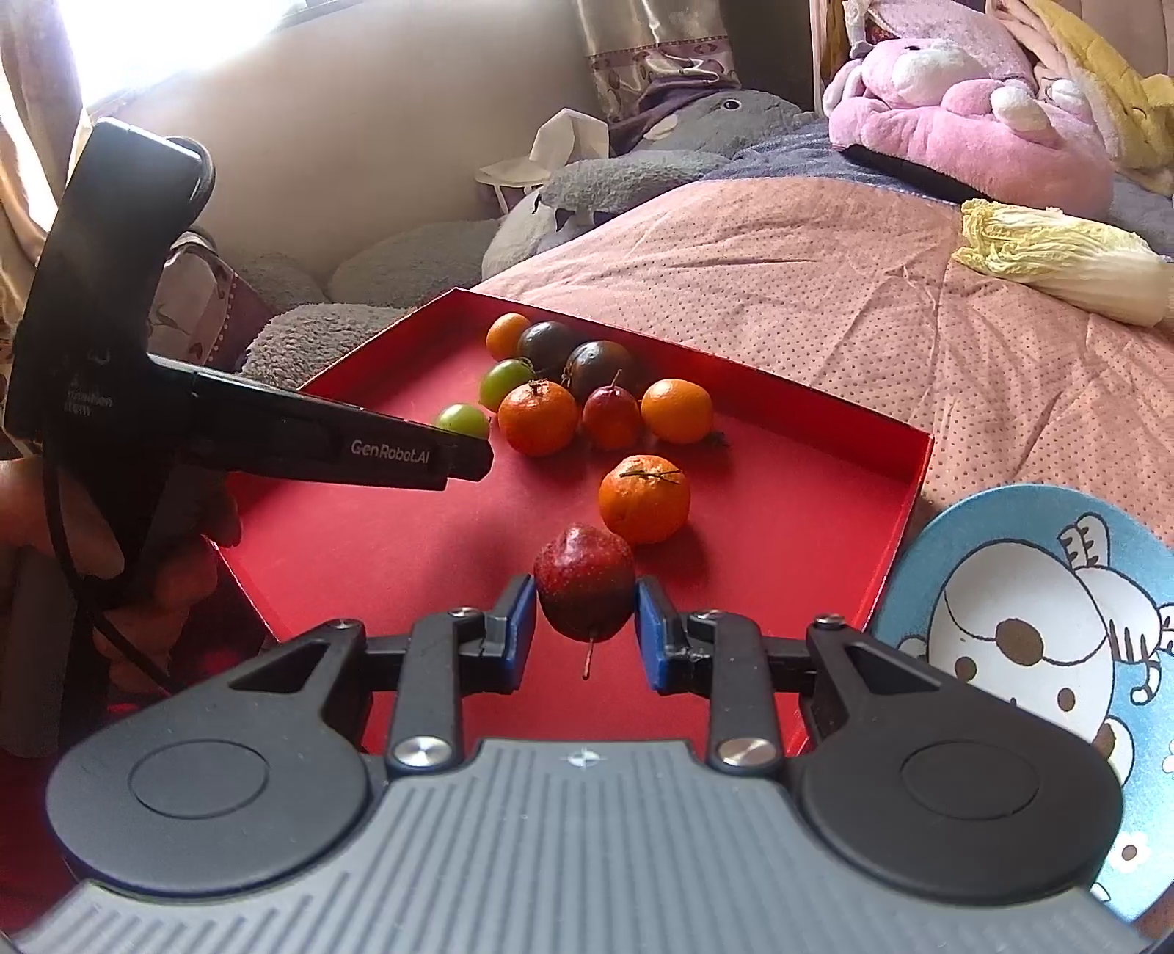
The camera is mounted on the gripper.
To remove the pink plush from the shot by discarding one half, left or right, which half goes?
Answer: right
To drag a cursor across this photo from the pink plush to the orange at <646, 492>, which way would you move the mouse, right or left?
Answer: left
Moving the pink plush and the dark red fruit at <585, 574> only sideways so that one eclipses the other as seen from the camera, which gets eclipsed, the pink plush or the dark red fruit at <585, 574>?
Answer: the pink plush
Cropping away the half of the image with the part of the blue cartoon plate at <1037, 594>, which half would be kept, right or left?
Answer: left
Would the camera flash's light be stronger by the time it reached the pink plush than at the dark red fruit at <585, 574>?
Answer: no
